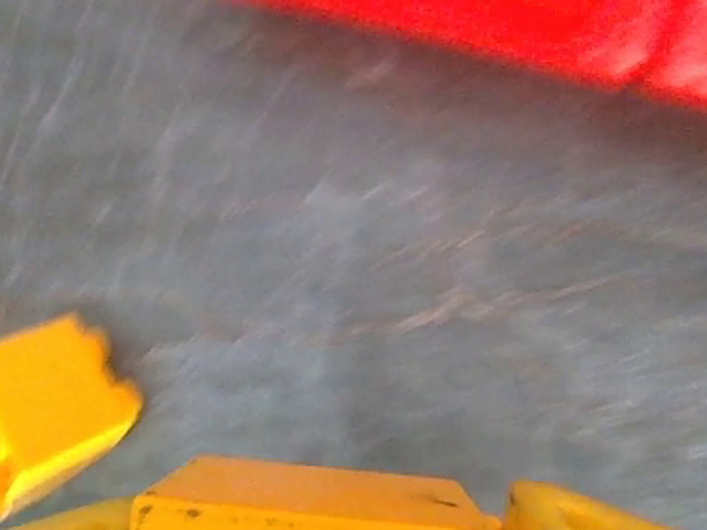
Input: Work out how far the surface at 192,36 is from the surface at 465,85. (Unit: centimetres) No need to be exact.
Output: 8 cm
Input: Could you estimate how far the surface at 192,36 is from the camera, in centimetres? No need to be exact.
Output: 21 cm
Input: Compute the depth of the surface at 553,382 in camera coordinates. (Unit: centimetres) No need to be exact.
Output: 18 cm
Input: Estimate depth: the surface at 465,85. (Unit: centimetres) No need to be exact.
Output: 20 cm
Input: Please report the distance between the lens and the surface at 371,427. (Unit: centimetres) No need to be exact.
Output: 18 cm
